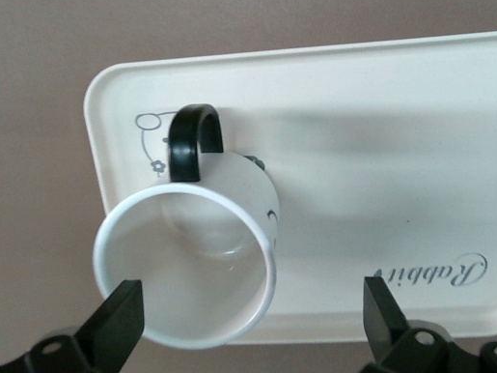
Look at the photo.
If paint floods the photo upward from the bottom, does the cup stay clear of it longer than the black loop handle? no
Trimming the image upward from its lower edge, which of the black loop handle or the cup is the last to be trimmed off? the black loop handle
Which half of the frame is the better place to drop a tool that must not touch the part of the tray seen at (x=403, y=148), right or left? left
